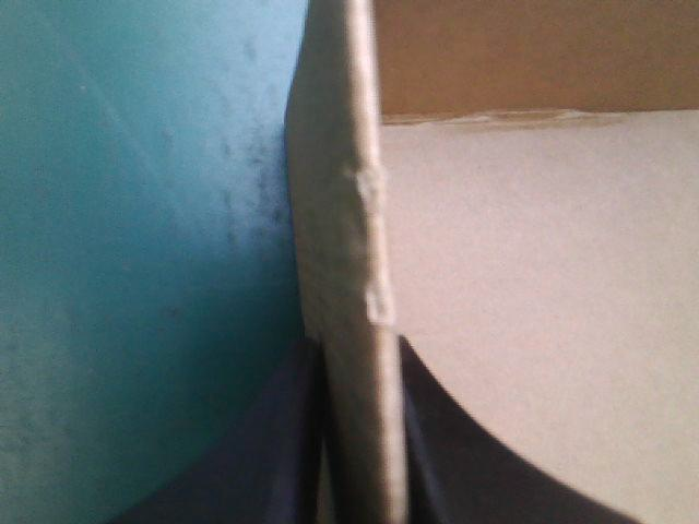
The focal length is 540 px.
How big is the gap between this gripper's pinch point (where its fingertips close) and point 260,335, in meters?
0.053

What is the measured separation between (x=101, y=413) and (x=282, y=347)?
2.14 inches

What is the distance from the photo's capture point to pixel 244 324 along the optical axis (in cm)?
16.4

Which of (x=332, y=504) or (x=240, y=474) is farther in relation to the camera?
(x=332, y=504)

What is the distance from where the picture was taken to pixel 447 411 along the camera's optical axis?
0.279ft

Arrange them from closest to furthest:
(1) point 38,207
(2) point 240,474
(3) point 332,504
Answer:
(2) point 240,474
(3) point 332,504
(1) point 38,207

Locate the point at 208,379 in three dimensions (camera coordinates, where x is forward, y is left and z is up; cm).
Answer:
(16.2, 4.1, -4.3)

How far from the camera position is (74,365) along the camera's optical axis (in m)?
0.156

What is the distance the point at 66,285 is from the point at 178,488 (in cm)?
10.8

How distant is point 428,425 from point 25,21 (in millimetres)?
156

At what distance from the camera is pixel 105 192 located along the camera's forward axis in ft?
0.518

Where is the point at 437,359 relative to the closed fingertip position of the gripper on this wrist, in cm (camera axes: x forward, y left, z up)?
(5.4, -2.8, -0.9)

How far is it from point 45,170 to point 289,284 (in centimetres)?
7.7

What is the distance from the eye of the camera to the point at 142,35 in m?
0.161

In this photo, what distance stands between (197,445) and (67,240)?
0.233 feet

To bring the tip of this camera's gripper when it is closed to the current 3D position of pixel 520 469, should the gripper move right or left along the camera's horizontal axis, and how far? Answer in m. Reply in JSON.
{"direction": "right", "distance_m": 0.020}

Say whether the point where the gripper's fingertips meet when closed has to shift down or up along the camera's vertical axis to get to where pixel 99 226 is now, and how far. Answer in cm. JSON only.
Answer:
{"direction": "up", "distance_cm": 3.4}

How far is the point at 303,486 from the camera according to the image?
0.076 metres

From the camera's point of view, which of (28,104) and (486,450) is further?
(28,104)

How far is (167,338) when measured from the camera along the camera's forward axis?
0.526 feet

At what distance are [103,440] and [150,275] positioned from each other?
49 millimetres

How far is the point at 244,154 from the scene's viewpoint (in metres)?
0.165

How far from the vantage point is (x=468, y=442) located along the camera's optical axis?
76 millimetres

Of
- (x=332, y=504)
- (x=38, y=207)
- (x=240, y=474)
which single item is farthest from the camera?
(x=38, y=207)

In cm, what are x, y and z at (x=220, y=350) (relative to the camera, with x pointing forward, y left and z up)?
(16.3, 3.8, -3.5)

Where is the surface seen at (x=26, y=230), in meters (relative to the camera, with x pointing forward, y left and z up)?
(0.154, 0.090, 0.001)

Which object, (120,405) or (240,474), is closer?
(240,474)
